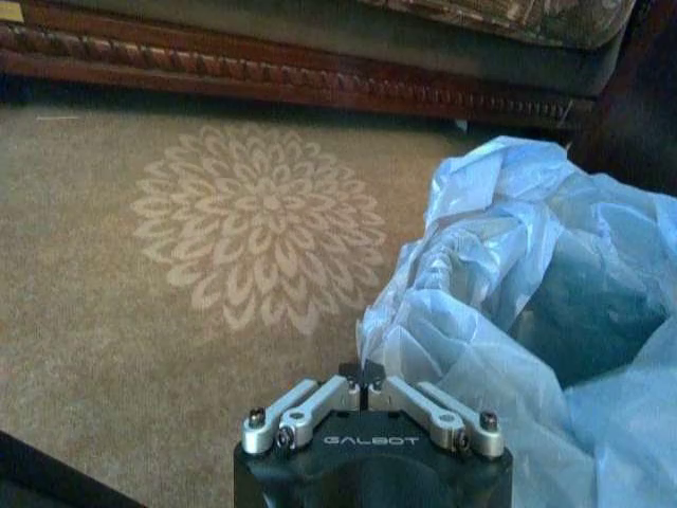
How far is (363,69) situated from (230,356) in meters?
0.531

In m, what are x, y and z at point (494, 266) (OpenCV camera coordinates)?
(0.098, 0.004, 0.223)

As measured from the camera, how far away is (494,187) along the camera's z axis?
0.275 meters

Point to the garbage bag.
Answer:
(528, 307)

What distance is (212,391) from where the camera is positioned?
0.407 metres

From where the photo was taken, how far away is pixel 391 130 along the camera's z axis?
94.7 cm

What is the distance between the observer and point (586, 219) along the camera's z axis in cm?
27.5

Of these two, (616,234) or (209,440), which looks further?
(209,440)

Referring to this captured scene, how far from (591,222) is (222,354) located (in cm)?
40.6

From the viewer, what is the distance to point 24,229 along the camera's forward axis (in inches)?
18.27

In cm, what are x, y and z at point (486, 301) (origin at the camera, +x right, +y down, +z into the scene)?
(9.2, 2.1, 22.4)

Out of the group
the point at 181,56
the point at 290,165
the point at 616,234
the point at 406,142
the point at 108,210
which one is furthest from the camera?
the point at 406,142

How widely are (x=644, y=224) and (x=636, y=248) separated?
0.015m

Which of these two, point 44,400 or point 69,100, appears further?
point 69,100

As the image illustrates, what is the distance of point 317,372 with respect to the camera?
0.464 m

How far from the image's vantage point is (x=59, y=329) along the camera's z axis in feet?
1.304

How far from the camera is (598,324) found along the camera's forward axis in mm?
278

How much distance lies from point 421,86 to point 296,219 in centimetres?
41.6
